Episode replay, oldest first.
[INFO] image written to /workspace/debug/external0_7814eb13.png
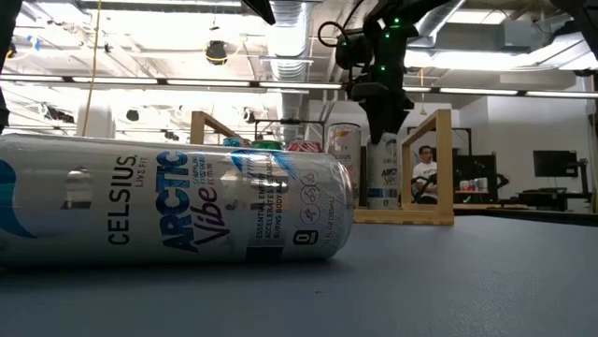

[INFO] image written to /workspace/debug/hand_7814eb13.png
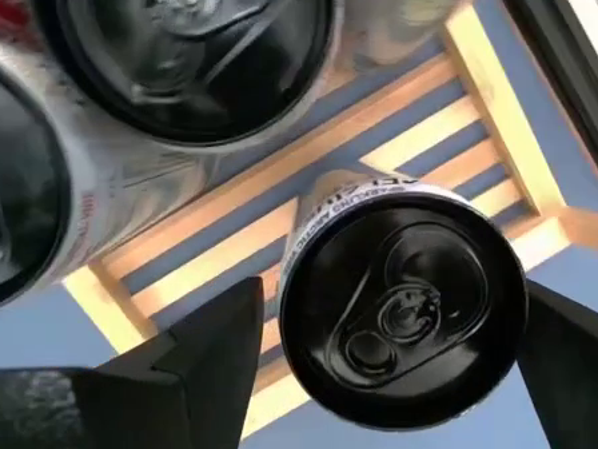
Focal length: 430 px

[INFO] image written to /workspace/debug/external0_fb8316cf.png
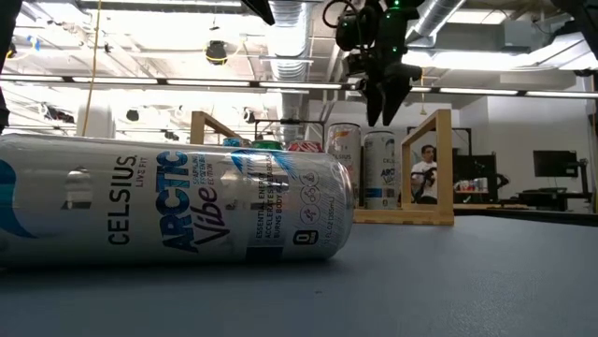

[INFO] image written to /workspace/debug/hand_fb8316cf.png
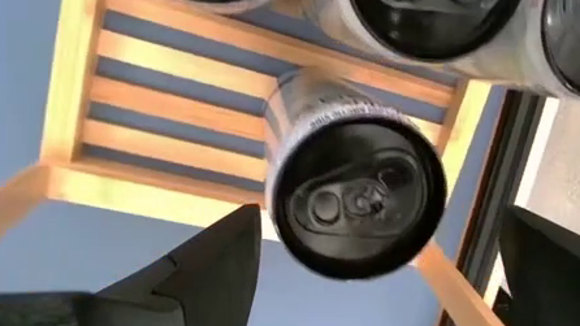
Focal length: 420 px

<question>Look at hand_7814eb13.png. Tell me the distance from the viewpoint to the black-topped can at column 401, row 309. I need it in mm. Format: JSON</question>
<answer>{"answer_mm": 90}</answer>
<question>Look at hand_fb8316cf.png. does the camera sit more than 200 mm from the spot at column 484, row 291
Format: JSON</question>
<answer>{"answer": true}</answer>
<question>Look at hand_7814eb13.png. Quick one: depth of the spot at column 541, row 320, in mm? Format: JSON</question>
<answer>{"answer_mm": 83}</answer>
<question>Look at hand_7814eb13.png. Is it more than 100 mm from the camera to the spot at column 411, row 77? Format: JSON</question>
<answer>{"answer": true}</answer>
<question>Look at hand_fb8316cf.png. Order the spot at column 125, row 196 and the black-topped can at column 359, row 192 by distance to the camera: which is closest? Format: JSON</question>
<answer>{"answer": "black-topped can at column 359, row 192"}</answer>
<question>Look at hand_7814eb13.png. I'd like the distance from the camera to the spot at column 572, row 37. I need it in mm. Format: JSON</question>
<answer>{"answer_mm": 209}</answer>
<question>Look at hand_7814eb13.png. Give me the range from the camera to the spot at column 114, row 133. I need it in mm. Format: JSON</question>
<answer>{"answer_mm": 98}</answer>
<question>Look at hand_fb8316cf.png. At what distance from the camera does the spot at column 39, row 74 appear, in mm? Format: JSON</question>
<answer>{"answer_mm": 254}</answer>
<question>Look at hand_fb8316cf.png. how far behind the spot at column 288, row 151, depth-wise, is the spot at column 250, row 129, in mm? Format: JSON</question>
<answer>{"answer_mm": 152}</answer>
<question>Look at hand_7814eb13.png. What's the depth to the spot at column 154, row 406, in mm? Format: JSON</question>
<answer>{"answer_mm": 58}</answer>
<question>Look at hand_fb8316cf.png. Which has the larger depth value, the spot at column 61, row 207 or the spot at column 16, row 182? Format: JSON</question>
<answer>{"answer": "spot at column 61, row 207"}</answer>
